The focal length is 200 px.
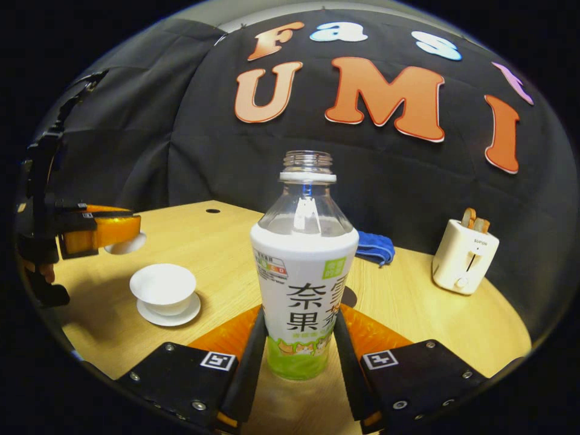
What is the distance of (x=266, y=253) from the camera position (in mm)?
85

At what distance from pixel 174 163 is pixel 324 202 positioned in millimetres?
1016

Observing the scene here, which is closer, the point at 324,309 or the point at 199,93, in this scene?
the point at 324,309

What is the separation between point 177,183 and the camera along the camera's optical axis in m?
0.87

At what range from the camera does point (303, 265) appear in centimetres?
8.0

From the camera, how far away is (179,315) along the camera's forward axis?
0.594 ft

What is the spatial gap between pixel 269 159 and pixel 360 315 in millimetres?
581

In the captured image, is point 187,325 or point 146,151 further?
point 146,151

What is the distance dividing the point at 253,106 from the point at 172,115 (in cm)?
55.4

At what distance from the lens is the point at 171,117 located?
0.76 meters

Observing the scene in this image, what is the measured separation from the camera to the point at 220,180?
0.73 metres

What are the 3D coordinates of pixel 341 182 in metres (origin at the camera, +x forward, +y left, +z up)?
(0.517, -0.143, 0.110)

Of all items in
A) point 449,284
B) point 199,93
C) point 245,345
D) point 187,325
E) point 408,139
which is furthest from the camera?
point 199,93

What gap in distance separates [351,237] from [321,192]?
0.03 m

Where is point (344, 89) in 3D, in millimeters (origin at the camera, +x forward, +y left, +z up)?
(430, -153, 427)

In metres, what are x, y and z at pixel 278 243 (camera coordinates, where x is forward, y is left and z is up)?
(0.081, 0.005, -0.013)

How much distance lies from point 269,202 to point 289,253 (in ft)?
1.89

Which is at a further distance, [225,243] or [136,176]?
[136,176]

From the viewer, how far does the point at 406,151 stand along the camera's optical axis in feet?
1.34

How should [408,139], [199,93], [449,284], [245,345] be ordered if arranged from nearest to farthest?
[245,345] < [449,284] < [408,139] < [199,93]

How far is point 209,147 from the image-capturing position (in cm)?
72.0

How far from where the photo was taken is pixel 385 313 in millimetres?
234

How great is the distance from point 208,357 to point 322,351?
8.7 centimetres
